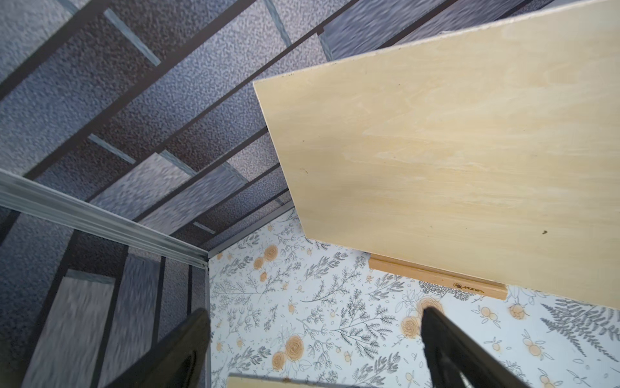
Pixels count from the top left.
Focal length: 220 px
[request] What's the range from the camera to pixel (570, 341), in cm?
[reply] I'd estimate 28.9 cm.
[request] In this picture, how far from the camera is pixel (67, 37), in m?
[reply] Pixel (67, 37) sits about 0.279 m away.
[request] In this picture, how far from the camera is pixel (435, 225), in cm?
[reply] 30.3 cm, roughly.
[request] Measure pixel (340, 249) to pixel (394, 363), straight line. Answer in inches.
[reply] About 8.1 in.
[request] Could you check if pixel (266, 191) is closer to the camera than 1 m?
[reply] yep
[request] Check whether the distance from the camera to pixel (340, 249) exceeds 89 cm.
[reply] nope
